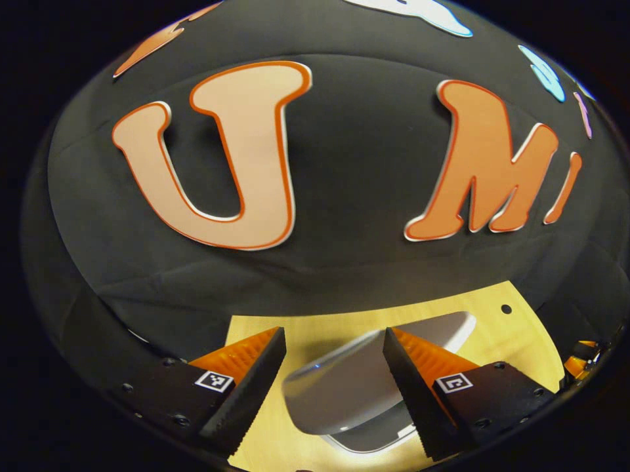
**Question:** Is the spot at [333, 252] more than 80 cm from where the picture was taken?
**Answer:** No.

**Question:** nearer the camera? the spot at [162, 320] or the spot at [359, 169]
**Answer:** The spot at [359, 169] is closest.

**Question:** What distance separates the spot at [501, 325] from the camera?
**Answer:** Its depth is about 47.2 cm.

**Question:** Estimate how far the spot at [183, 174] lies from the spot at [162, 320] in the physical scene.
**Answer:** roughly 54.4 cm

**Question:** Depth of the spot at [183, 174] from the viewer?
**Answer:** Roughly 25.7 cm.

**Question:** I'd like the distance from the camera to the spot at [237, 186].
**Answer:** Maybe 26.9 cm.

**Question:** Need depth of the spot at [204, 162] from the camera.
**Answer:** Maybe 24.8 cm.

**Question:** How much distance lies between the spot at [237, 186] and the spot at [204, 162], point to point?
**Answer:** roughly 6.6 cm

